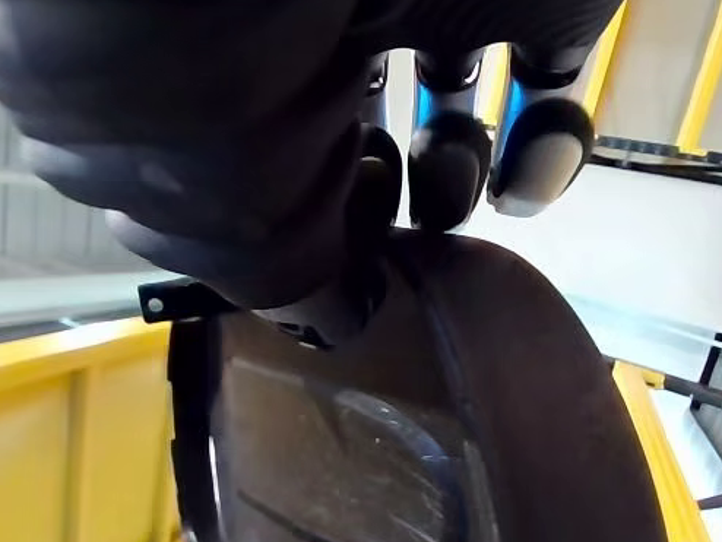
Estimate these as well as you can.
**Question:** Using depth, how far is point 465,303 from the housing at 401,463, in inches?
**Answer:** around 2.0 in

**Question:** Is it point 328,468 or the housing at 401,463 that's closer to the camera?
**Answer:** the housing at 401,463

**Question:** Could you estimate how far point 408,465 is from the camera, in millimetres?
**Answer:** around 120 mm

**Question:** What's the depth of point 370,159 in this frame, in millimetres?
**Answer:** around 109 mm

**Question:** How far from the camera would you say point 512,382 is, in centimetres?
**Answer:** around 10.3 cm

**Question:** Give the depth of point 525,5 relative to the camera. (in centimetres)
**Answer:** around 6.3 cm

